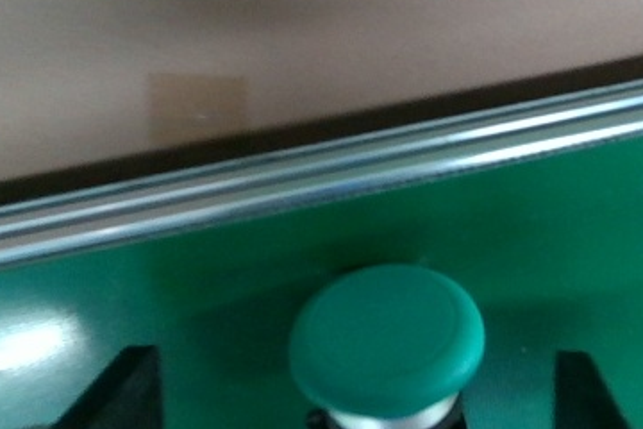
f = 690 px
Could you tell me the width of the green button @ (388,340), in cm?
4.2 cm

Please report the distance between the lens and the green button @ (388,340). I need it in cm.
14.9 cm

